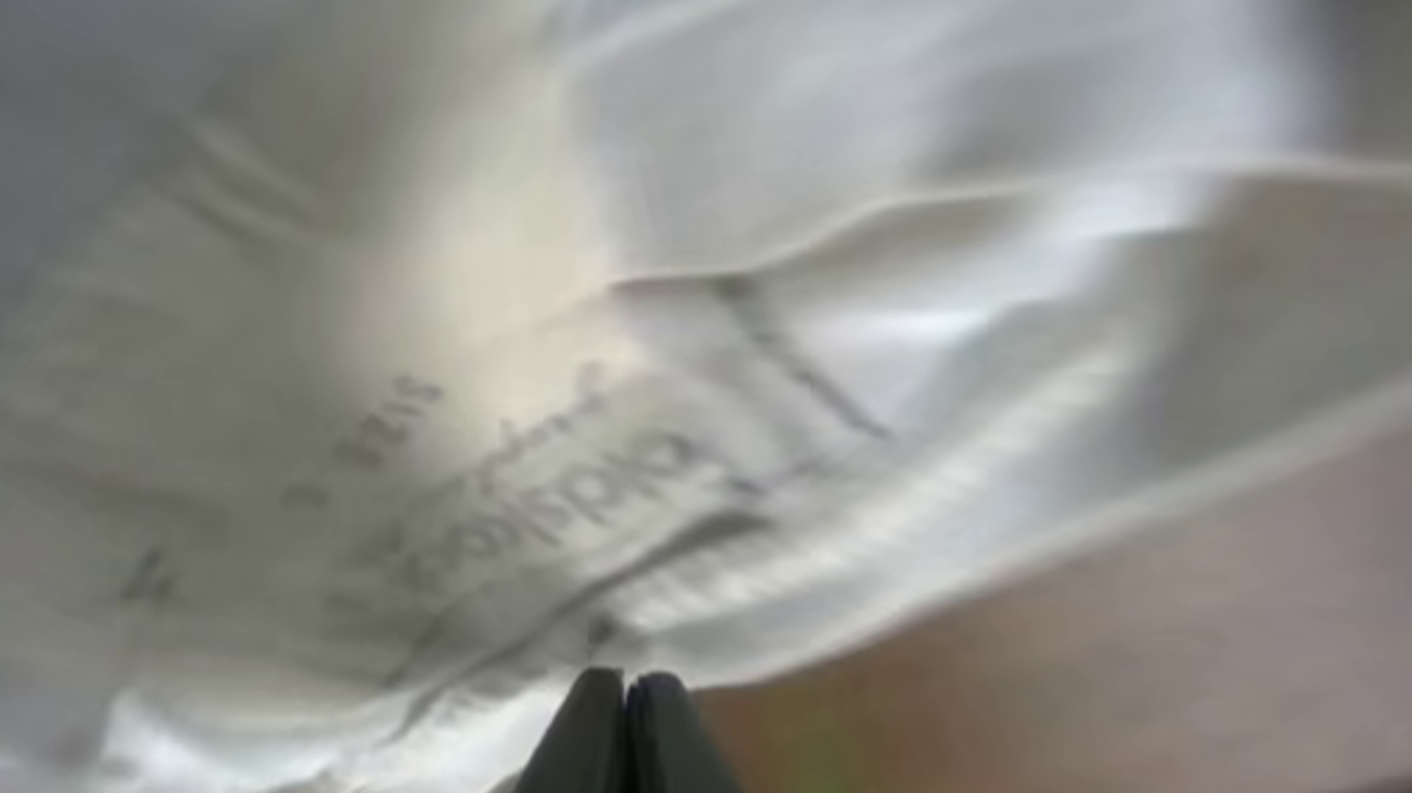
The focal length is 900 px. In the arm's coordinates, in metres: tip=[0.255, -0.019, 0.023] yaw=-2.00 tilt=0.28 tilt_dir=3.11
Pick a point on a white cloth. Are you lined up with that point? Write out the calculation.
White cloth: pixel (739, 245)
Spot straight below the gripper: (593, 457)
Error right in the image ≈ 0.019 m
Error up in the image ≈ 0.031 m
Image right, in the arm's axes = (cos(yaw), sin(yaw)) = (cos(-2.00), sin(-2.00)) = (-0.416, -0.909)
Image up, in the arm's axes = (-sin(yaw), cos(yaw)) = (0.909, -0.416)
Move = error right × image right + error up × image up = 0.019 × (-0.416, -0.909) + 0.031 × (0.909, -0.416) = (0.020, -0.030) m
Target = tip + move = (0.255, -0.019) + (0.020, -0.030) = (0.275, -0.049) m
Length of the move = √(0.020² + (-0.030)²) = 0.036 m
Lined up (within 0.02 m)? 0.036 ≥ 0.02, so no
